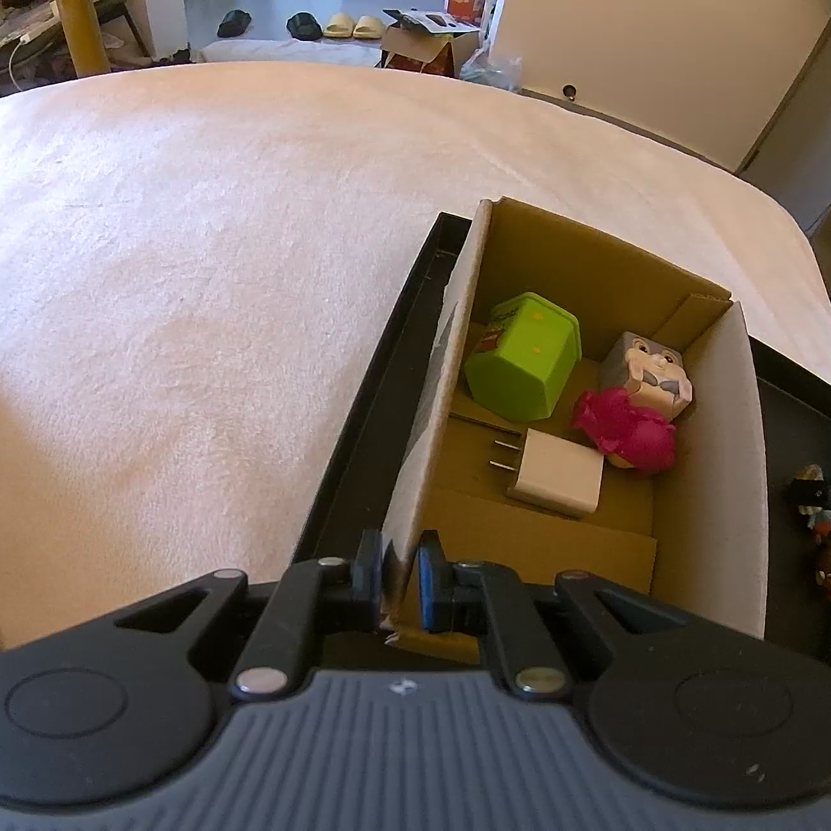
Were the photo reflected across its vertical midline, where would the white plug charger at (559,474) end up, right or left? left
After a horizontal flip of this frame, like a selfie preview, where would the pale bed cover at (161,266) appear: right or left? right
